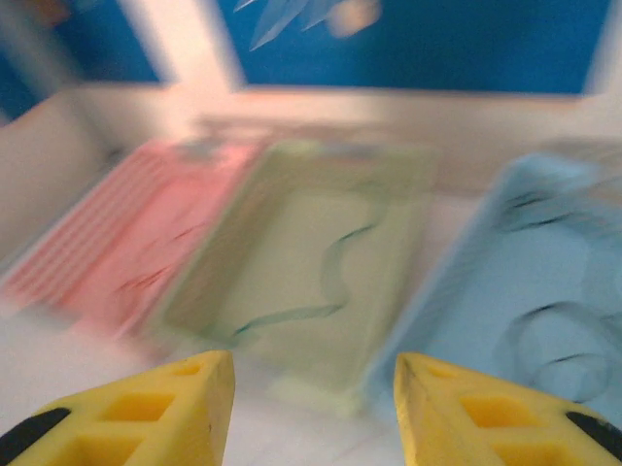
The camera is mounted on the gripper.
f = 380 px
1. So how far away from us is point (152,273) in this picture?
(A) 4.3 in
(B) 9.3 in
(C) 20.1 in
C
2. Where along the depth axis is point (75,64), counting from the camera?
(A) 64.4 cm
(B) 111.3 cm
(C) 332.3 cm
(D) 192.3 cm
A
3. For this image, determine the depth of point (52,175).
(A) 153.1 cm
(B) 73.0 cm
B
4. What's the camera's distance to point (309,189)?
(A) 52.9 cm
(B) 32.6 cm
A
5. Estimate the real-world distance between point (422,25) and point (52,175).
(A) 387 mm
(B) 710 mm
B
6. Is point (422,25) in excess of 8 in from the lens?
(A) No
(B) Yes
B
